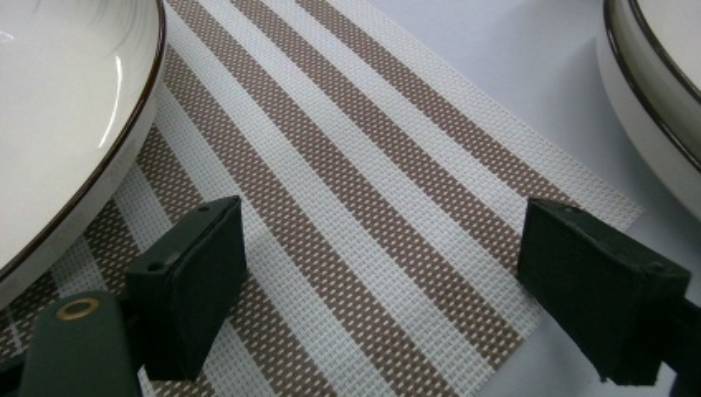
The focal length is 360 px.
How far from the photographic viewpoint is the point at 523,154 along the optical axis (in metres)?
0.12

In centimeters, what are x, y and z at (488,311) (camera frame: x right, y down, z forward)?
(3.7, 3.0, 9.6)

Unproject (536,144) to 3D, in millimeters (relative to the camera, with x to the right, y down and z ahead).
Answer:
(64, -19, 123)

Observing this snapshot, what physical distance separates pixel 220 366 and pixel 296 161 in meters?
0.06

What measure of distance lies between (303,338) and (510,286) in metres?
0.06

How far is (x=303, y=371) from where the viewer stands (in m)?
0.09

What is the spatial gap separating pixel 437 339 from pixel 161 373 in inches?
2.50

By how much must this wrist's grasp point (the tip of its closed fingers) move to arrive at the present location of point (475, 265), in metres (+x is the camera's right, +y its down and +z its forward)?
(0.026, 0.011, -0.012)

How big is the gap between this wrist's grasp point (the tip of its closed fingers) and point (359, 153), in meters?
0.03

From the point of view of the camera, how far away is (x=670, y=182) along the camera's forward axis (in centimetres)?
9.4

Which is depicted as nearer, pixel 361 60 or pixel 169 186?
pixel 169 186

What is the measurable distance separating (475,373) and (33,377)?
0.09 meters

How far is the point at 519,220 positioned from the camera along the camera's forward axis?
0.357 ft

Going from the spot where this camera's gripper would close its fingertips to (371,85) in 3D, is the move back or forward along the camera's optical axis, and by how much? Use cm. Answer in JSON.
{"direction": "forward", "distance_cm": 2.3}

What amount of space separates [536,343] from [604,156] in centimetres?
7.0

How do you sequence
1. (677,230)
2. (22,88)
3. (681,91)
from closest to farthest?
(681,91) → (677,230) → (22,88)

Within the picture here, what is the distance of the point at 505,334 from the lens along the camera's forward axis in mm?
93

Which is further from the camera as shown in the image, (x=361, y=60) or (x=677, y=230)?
(x=361, y=60)

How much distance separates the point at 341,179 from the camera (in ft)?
0.38

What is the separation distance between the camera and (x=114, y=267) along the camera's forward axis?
3.99 inches

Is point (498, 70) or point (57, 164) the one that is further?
point (498, 70)

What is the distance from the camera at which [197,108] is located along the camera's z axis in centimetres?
13.0

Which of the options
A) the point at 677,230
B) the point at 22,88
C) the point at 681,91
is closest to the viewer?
the point at 681,91

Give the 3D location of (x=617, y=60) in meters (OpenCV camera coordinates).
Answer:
(0.073, -0.038, 0.097)

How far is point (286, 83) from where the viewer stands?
0.14 m

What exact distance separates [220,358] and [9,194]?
8.5 centimetres

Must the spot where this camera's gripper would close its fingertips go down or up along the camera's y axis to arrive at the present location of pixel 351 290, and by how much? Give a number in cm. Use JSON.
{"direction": "down", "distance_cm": 1.8}
